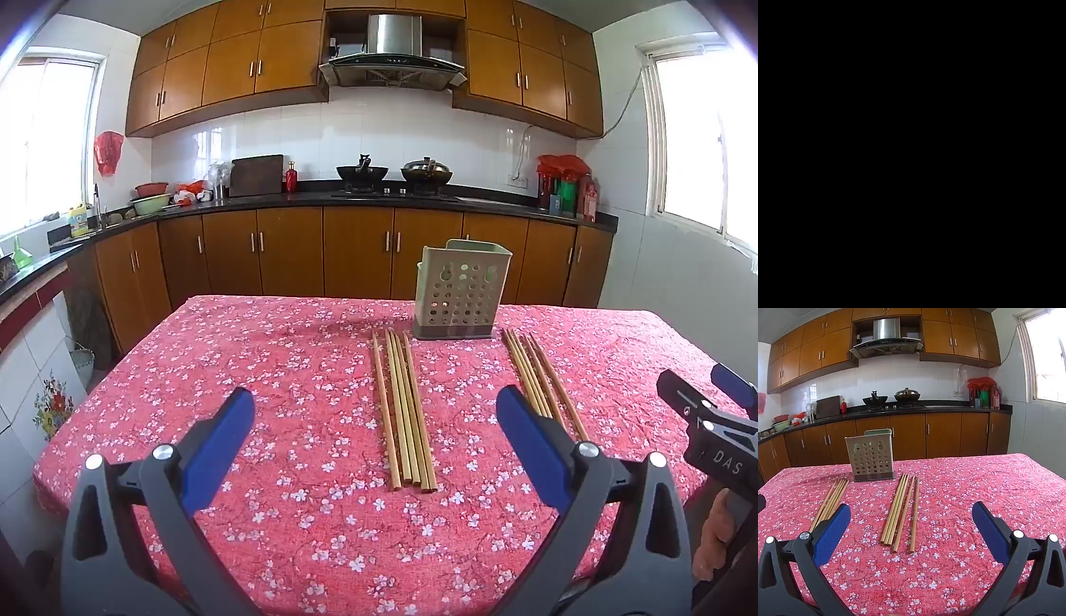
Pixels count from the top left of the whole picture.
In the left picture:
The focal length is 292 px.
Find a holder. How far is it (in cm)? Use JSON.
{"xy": [458, 292], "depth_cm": 41.2}
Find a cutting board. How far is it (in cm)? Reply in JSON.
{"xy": [256, 174], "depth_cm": 182.4}
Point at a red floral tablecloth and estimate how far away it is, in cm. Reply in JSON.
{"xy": [293, 512], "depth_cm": 18.2}
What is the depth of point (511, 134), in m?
1.765
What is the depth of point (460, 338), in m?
0.447
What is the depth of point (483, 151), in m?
1.833
